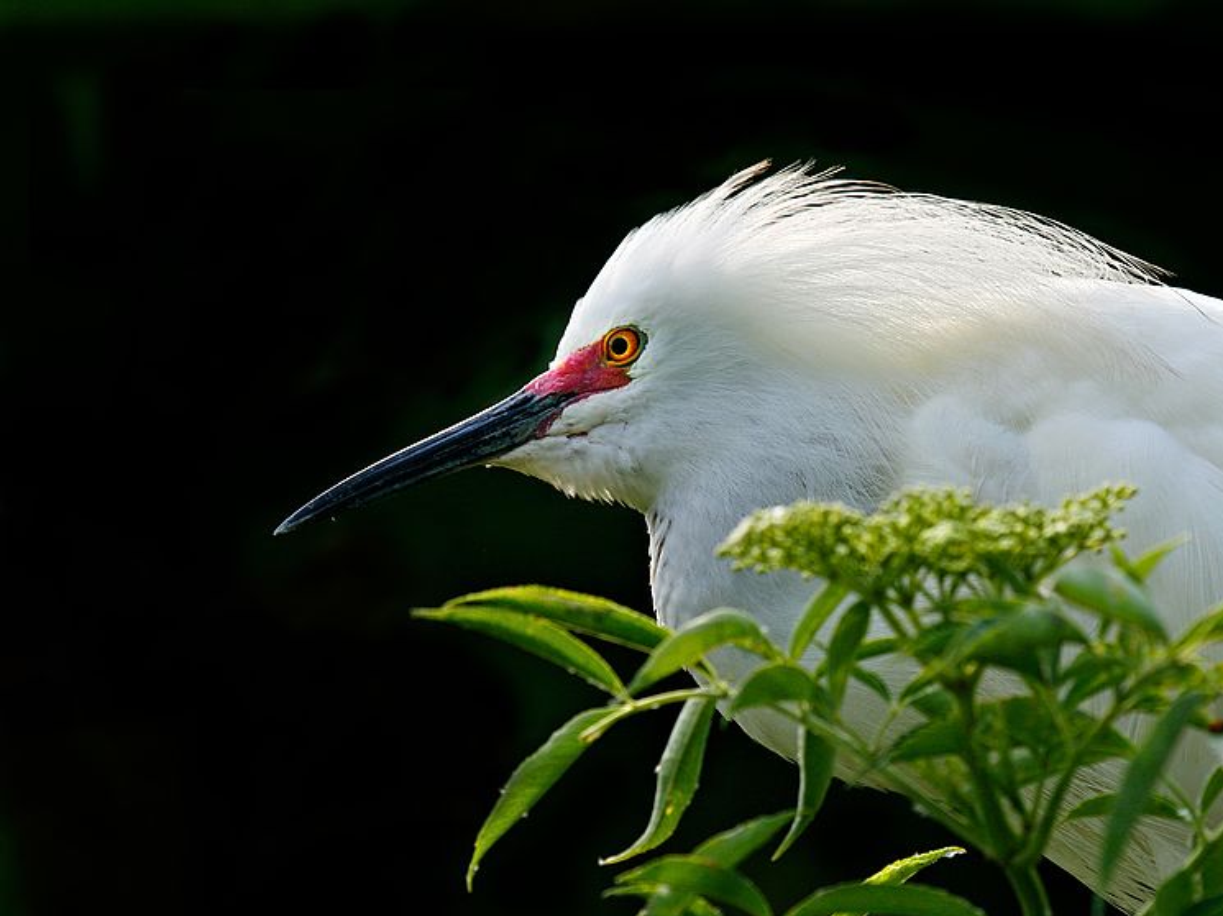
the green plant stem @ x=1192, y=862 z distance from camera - 0.654 m.
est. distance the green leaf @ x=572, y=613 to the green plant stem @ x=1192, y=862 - 0.164 m.
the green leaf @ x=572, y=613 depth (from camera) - 0.667 m.
